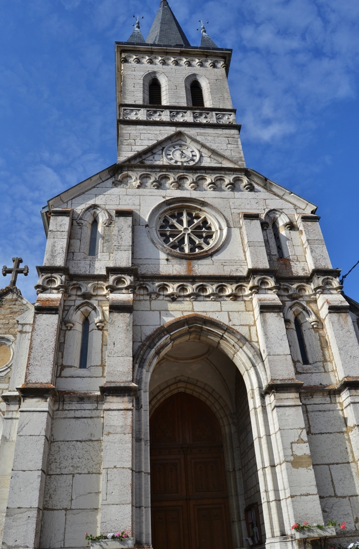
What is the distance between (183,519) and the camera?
1154cm

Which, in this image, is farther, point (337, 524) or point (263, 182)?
point (263, 182)

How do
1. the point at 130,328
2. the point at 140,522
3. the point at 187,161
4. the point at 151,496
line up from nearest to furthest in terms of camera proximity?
the point at 140,522, the point at 130,328, the point at 151,496, the point at 187,161

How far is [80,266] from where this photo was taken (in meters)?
11.2

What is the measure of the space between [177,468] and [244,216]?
6.99 m

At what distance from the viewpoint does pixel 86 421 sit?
9117mm

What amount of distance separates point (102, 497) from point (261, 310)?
508cm

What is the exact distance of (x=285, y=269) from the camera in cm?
1177

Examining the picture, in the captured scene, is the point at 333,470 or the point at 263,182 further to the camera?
the point at 263,182

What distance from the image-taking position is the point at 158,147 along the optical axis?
561 inches

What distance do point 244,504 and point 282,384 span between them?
150 inches

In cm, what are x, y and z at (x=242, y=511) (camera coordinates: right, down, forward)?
(154, 579, 1110)

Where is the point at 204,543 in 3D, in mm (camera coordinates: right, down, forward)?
(630, 6703, 11336)

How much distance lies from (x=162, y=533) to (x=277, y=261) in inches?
294

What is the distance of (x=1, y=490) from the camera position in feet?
28.0

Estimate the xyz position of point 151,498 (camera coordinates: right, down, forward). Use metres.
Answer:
(-0.73, 5.76, 11.71)

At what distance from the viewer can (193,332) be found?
10.7m

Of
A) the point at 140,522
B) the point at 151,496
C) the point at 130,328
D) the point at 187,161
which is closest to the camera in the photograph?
the point at 140,522

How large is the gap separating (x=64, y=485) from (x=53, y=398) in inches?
63.9

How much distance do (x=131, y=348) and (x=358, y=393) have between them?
486 centimetres

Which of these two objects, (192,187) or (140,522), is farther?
(192,187)

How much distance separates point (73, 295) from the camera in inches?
422

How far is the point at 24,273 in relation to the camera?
12891 mm
